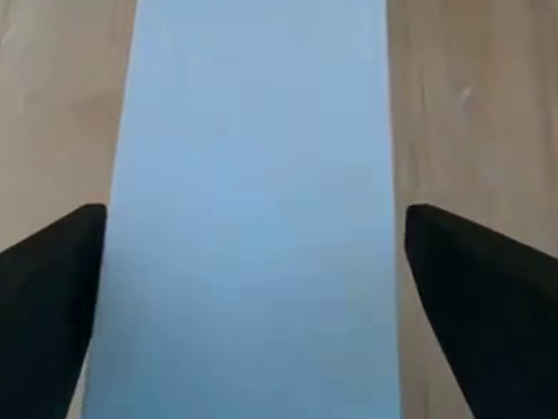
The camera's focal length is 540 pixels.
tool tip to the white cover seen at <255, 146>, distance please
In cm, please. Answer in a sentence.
From the end effector fingertips to the white cover seen at <255, 146> it is 2.2 cm.
